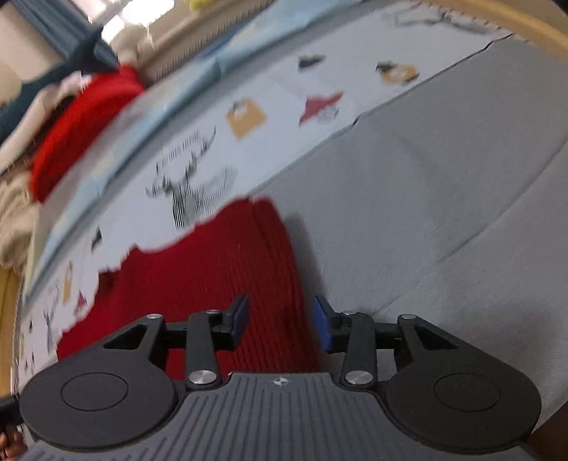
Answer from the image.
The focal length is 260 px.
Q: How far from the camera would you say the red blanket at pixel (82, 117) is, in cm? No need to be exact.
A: The depth is 60 cm.
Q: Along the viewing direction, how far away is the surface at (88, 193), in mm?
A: Looks like 679 mm.
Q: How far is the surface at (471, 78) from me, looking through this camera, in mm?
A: 242 mm, roughly.
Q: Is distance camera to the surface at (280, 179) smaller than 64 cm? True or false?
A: True.
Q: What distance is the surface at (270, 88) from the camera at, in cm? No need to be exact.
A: Around 43 cm.
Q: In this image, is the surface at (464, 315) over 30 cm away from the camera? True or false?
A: False.
